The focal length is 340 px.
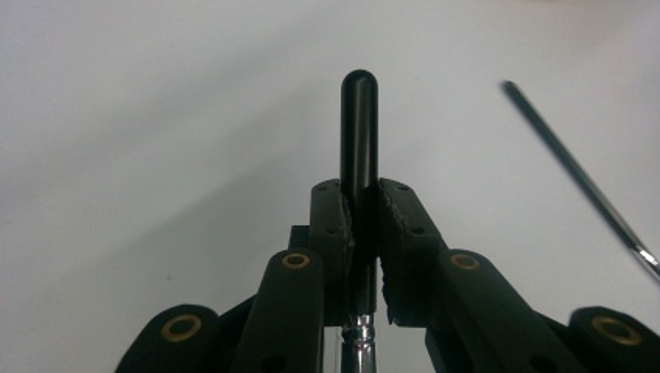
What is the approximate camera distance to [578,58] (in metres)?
0.204

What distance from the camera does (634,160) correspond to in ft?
0.640

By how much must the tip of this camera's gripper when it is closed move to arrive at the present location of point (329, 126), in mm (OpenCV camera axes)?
(-10, -38, 65)

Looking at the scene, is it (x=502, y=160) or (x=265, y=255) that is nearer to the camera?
(x=265, y=255)

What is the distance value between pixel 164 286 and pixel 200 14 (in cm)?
14.2

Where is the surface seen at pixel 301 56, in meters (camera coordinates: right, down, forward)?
(-0.015, -0.070, 0.183)

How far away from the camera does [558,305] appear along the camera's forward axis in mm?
174

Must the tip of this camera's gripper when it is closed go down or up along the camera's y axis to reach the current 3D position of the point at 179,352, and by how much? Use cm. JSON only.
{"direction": "down", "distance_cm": 1.9}

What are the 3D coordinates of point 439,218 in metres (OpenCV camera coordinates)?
(0.058, 0.017, 0.175)

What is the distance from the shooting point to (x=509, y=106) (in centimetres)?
19.2

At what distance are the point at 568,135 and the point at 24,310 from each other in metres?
0.288

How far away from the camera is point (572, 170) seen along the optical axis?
7.40 inches

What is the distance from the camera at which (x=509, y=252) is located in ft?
0.578

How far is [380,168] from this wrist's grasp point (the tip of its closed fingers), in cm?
6.8

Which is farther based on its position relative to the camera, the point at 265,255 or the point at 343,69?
the point at 343,69

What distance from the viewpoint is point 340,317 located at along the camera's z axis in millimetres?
77

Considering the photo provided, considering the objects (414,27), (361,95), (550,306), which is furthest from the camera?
(414,27)

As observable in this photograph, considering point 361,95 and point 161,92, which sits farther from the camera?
point 161,92

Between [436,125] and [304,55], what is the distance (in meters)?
0.082

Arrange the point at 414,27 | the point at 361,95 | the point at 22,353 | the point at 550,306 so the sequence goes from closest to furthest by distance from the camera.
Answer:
1. the point at 361,95
2. the point at 22,353
3. the point at 550,306
4. the point at 414,27

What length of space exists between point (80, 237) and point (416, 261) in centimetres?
15.7

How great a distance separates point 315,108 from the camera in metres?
0.179

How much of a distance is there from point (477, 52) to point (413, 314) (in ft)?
0.577

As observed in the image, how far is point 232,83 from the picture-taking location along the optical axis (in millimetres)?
176

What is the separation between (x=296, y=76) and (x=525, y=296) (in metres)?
0.166

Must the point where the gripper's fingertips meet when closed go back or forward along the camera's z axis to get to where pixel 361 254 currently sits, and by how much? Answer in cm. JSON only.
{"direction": "back", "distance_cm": 2.3}

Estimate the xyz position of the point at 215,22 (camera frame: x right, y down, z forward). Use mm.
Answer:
(-61, -89, 182)
